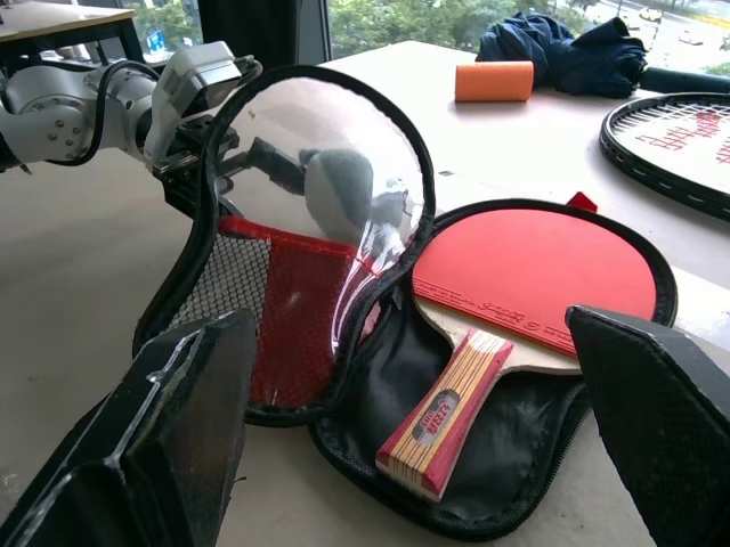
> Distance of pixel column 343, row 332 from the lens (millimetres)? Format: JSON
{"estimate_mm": 241}
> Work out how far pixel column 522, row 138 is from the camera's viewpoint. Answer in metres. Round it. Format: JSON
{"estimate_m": 0.48}
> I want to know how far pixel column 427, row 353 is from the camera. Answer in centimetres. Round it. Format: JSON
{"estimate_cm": 24}
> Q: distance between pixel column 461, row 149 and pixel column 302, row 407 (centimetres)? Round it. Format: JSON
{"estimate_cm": 34}
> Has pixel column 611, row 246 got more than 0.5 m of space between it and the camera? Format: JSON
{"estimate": false}
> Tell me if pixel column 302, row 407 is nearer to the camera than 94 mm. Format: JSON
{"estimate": false}
